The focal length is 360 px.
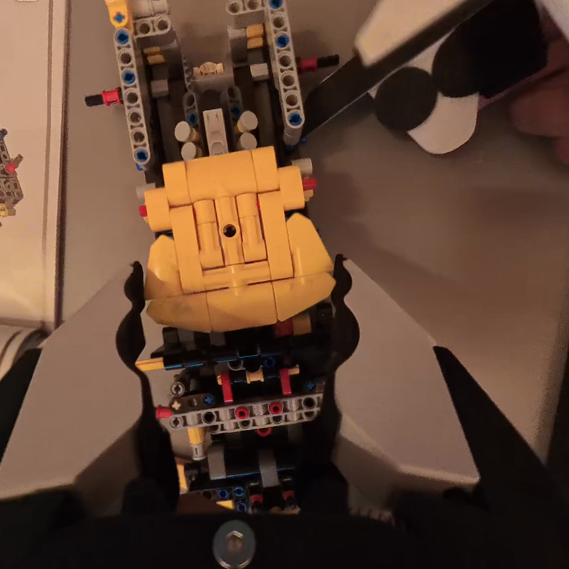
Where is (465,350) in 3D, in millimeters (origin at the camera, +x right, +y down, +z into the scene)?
(93, 35, 202)

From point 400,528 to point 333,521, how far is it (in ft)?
0.058

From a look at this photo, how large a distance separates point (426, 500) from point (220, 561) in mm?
35

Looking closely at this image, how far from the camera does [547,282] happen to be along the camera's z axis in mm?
203

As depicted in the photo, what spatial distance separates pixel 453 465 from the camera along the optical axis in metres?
0.067

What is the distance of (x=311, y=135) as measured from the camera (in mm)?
192

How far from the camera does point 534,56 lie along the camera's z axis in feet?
0.479

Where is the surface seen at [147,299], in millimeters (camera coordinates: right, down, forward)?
(-51, 5, 125)

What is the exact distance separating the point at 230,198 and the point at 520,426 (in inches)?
7.61

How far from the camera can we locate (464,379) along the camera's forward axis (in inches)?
3.37

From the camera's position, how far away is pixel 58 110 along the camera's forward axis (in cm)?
18.0

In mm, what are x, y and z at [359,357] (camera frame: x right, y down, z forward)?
(17, 18, 89)

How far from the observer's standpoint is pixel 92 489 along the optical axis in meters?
0.058

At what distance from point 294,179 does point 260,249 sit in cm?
2.8

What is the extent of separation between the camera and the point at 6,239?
0.179m

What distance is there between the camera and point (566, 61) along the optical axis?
0.160m
